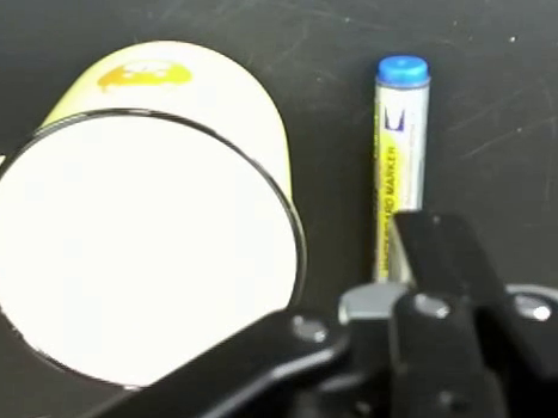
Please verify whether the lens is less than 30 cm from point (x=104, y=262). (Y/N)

Y

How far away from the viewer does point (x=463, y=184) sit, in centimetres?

approx. 34.0 cm

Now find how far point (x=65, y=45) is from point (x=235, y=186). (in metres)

approx. 0.112 m

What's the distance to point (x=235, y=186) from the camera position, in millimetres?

approx. 243 mm

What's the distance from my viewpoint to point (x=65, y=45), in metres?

approx. 0.316 m

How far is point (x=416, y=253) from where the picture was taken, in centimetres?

approx. 14.9 cm

